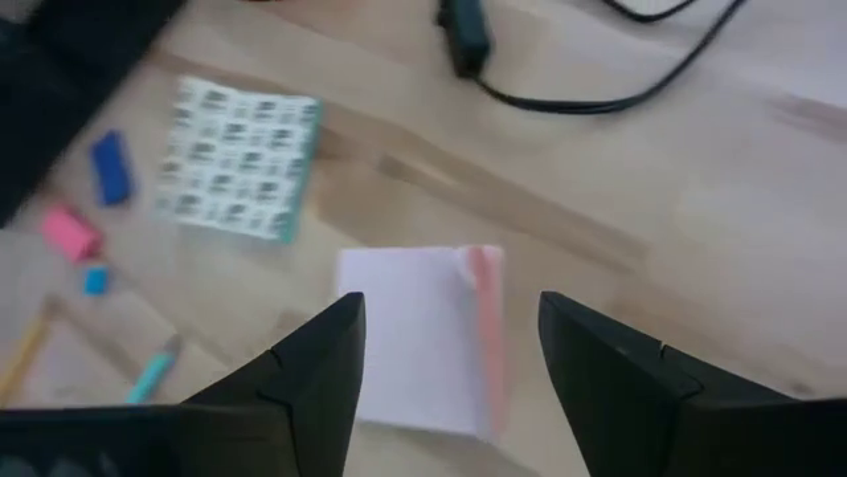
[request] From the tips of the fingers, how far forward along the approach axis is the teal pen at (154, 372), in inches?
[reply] That'd be 3.6 inches.
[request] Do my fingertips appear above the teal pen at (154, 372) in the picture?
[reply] Yes.
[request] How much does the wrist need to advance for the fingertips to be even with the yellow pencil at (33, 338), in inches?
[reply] 5.0 inches ahead.
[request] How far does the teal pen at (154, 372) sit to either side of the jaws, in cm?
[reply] Something like 15.4 centimetres left.
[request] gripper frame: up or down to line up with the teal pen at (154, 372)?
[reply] You'd move down.
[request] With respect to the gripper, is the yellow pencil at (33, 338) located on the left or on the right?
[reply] Going by the photo, left.
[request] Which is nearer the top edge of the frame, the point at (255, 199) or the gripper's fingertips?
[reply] The point at (255, 199) is closer to the top edge than the gripper's fingertips.
